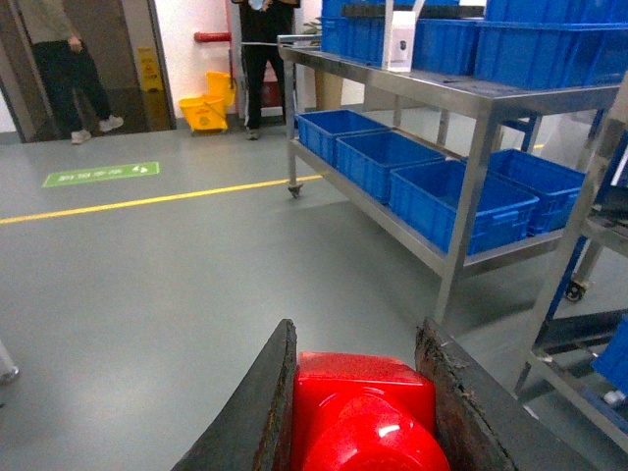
**Question:** Check whether the red block at <363, 413> lies at a greater depth than the small white box at <401, 40>.
(A) Yes
(B) No
**Answer:** (B)

**Question:** How far away does the spot at <466, 385> sit from the point where this was shot?
(A) 7 centimetres
(B) 2 centimetres
(C) 3 centimetres
(D) 5 centimetres
**Answer:** (A)

**Question:** please estimate depth for the spot at <539, 100>
(A) 72 centimetres
(B) 142 centimetres
(C) 101 centimetres
(D) 51 centimetres
**Answer:** (C)

**Question:** i need the depth for the spot at <576, 65>
(A) 59 centimetres
(B) 32 centimetres
(C) 202 centimetres
(D) 109 centimetres
**Answer:** (D)

**Question:** Of the two, the spot at <425, 58> and the spot at <476, 368>, which is closest to the camera?
(A) the spot at <425, 58>
(B) the spot at <476, 368>
**Answer:** (B)

**Question:** Identify the one closer to the camera: the spot at <507, 87> or the spot at <569, 390>.
(A) the spot at <569, 390>
(B) the spot at <507, 87>
**Answer:** (A)

**Question:** Distance between the red block at <363, 413> and the small white box at <401, 40> please
(A) 38 centimetres
(B) 157 centimetres
(C) 321 centimetres
(D) 77 centimetres
**Answer:** (B)

**Question:** Find the distance between the spot at <539, 100> and the spot at <507, 87>.
(A) 19 centimetres
(B) 39 centimetres
**Answer:** (A)

